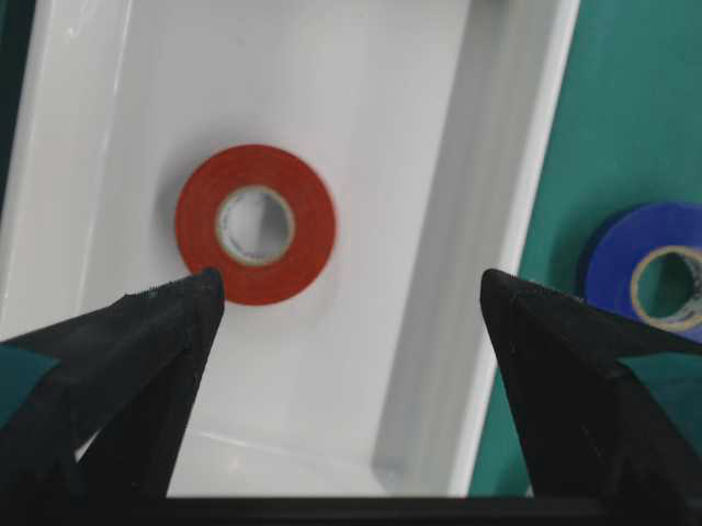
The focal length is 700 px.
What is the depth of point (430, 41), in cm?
32.2
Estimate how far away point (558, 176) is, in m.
0.320
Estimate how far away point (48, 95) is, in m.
0.300
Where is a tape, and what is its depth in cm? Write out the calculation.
Pixel: (255, 214)
Edges: (193, 175), (319, 271)
Size in the image = √((319 - 193)² + (271 - 175)²) = 158 px
Physical size ≈ 7.1 cm
Depth = focal length × physical size / size in the image = 700 × 7.1 / 158 = 31.5 cm
